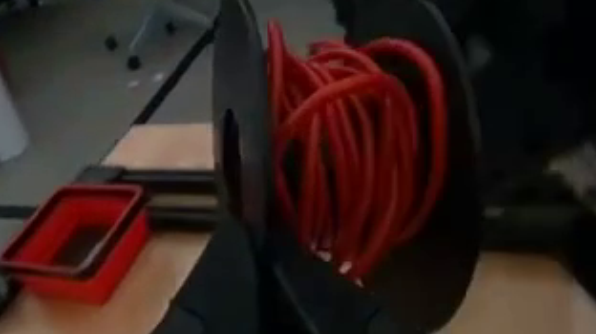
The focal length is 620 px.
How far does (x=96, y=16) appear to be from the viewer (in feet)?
12.167

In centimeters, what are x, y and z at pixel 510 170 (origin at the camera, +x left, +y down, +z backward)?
(-5.6, 0.1, -17.6)

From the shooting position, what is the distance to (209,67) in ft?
9.014

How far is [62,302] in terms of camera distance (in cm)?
55.3

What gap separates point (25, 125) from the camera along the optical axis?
276.0cm

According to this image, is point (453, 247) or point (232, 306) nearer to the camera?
point (232, 306)

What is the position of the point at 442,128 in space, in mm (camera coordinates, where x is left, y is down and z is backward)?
(-27, -7, -124)

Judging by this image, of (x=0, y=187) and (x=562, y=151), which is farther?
(x=0, y=187)

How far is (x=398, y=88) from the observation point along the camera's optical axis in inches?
4.89

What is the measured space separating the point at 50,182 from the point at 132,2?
1.774 m

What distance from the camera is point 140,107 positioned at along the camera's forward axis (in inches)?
102.35

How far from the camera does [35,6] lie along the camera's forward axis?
4.197 m

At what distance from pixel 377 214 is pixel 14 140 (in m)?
2.711

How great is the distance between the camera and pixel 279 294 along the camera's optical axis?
3.35 inches

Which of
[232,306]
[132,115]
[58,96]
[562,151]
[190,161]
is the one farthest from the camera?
[58,96]

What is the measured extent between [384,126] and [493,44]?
0.066 m

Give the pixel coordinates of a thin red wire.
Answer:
(348, 157)

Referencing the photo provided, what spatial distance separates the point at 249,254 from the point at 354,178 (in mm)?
36
